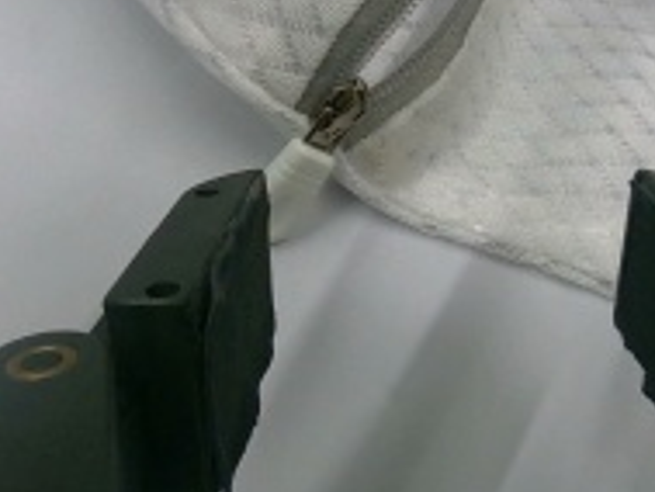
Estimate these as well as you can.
[request] Let me know the depth of the surface at (573, 140).
[reply] approx. 14 cm
[request] Pick the nearer of the surface at (32, 472) and the surface at (341, 317).
[reply] the surface at (32, 472)
[request] Would the small metal zipper slider at (337, 116) be more than 17 cm from the camera in this shot? (Y/N)
[reply] N
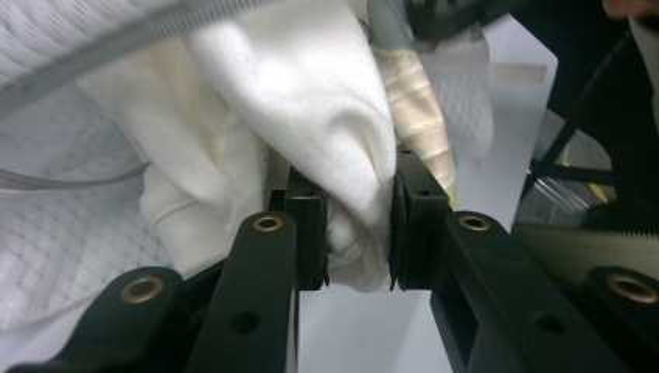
[request] Let me know the depth of the surface at (358, 322).
[reply] approx. 17 cm
[request] Pick the nearer of the surface at (519, 261) and the surface at (591, 112).
[reply] the surface at (519, 261)
[request] Would the surface at (48, 145) be more than 30 cm from the camera in this shot? (Y/N)
[reply] N
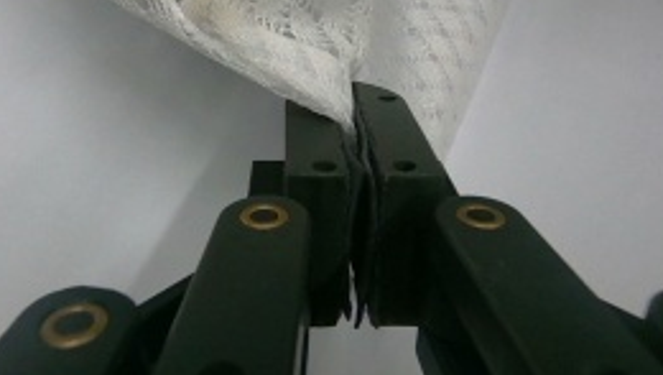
[request] Let me know the depth of the surface at (641, 67).
[reply] approx. 15 cm
[request] Pick the nearer of the surface at (452, 154) and the surface at (271, 271).
[reply] the surface at (271, 271)
[request] Would the surface at (271, 261) be more than 9 cm from the camera in this shot? (Y/N)
[reply] N
